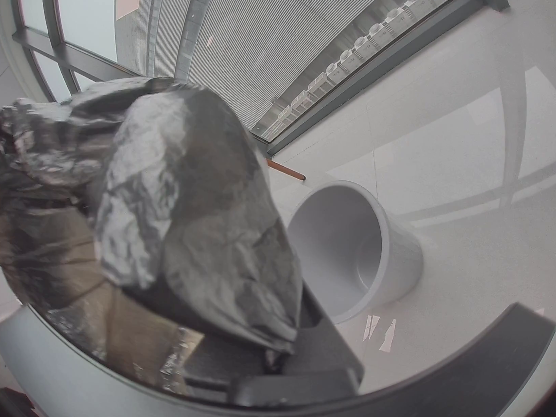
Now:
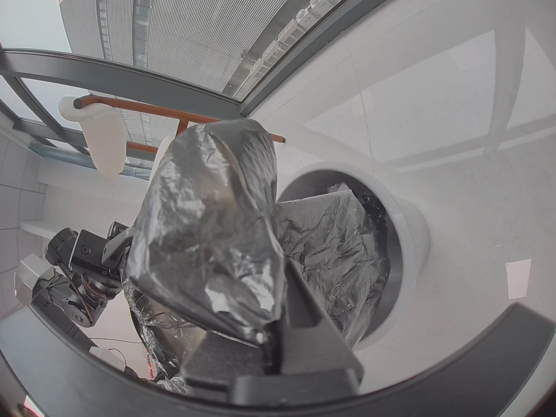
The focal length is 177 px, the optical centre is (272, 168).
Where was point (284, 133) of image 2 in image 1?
[304, 172]
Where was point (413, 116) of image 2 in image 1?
[409, 157]
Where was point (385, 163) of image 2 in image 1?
[386, 196]
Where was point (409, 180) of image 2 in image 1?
[404, 209]
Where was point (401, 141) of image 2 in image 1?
[399, 178]
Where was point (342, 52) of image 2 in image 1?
[357, 105]
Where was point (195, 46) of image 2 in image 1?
[235, 87]
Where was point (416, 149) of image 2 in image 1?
[411, 183]
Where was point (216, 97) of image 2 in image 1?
[246, 133]
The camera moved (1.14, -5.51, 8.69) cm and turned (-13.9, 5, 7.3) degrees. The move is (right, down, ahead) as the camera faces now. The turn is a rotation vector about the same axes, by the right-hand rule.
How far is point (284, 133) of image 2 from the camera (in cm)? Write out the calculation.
Same point in image 1: (304, 172)
Lens distortion: small
With the camera's turn undone = (304, 172) rotated by (13.9, -5, -7.3) degrees = (286, 125)
Parallax in y = 125 - 133 = -8 px, too small to triangulate
Depth by eye ~ 70.1 cm
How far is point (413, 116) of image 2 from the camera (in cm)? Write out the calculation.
Same point in image 1: (409, 157)
Lens distortion: too large to triangulate
Depth by eye ~ 30.0 cm
